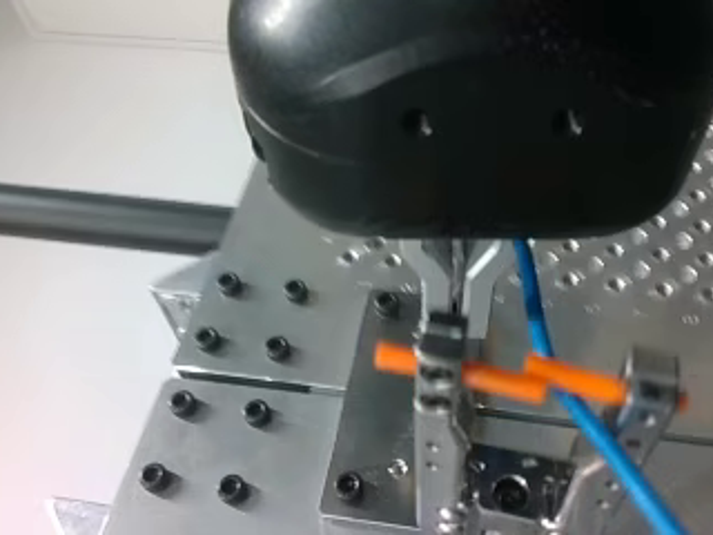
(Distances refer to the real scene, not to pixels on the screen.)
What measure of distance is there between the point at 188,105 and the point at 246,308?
128.6 centimetres

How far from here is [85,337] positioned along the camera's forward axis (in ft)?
3.881

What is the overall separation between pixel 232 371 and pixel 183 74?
1407 mm

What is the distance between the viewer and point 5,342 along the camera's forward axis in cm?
119.1

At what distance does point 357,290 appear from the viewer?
299mm

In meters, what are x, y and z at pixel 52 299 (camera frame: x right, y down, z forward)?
(-0.532, 0.058, 1.236)

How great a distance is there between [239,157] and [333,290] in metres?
1.129

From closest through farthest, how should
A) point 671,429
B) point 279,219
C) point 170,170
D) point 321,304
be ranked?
point 671,429
point 321,304
point 279,219
point 170,170

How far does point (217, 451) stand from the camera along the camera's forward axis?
0.259 m

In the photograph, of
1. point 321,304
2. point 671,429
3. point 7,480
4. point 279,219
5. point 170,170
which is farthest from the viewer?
point 170,170

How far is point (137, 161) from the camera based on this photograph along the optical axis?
140.1 centimetres

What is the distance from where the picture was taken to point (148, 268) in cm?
125.9

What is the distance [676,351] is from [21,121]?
5.054ft

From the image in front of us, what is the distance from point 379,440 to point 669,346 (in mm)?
126

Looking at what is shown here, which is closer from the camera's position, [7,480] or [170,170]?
[7,480]

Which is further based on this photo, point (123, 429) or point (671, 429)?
point (123, 429)

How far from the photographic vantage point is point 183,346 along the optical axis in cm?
28.9

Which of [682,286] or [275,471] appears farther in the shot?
[682,286]

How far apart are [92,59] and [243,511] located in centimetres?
159.8

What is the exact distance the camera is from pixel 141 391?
3.644ft

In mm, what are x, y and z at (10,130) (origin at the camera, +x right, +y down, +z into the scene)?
(-727, -288, 1499)

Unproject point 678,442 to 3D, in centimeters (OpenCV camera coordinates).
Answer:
(12.0, 6.5, 24.4)

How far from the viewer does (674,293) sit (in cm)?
28.6
